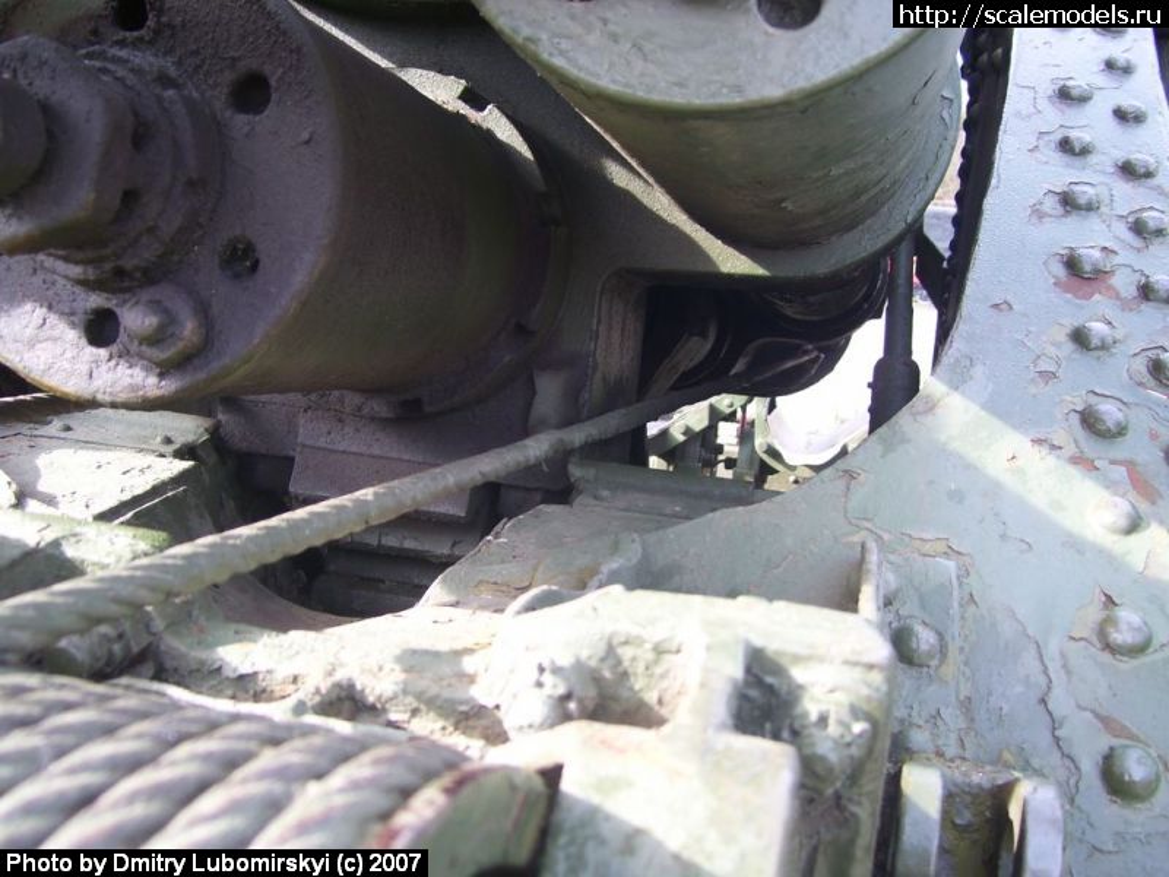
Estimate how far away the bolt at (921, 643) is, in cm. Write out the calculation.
Edge pixels: (892, 643), (944, 643)
True span ≈ 3.2 cm
Span in pixels = 944 - 892 = 52 px
Focal length ≈ 1250 px
Distance from the camera = focal length × true span / span in pixels = 1250 × 3.2 / 52 = 76.9 cm
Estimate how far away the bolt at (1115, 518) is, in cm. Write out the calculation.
Edge pixels: (1093, 516), (1141, 516)
True span ≈ 3.2 cm
Span in pixels = 1141 - 1093 = 48 px
Distance from the camera = focal length × true span / span in pixels = 1250 × 3.2 / 48 = 83.3 cm
